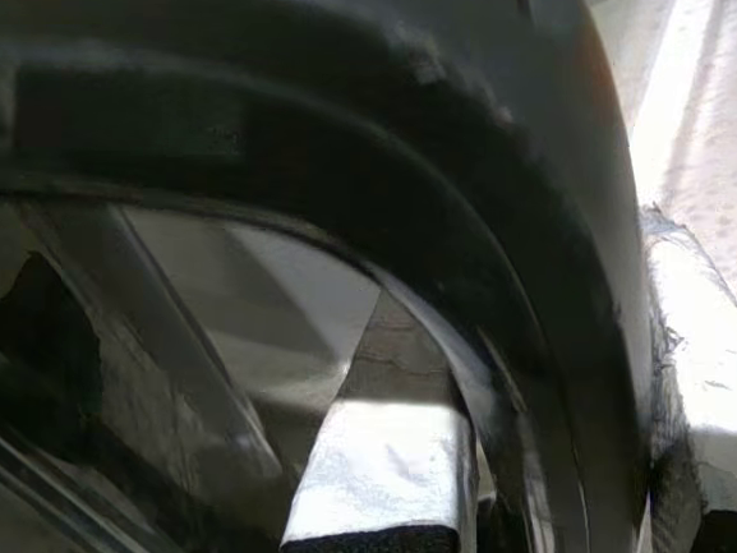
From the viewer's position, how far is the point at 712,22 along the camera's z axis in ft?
1.13

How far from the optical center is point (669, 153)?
304 mm

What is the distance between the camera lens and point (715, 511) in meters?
0.07

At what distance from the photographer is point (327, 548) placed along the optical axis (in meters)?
0.08

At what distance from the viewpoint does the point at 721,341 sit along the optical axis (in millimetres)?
94

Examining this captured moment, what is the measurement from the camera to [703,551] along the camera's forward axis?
74 mm

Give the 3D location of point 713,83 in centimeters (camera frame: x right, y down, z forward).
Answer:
(14.1, -7.9, 32.4)

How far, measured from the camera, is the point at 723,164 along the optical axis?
11.82 inches

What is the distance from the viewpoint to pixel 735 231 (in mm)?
282

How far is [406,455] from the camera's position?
0.09 meters
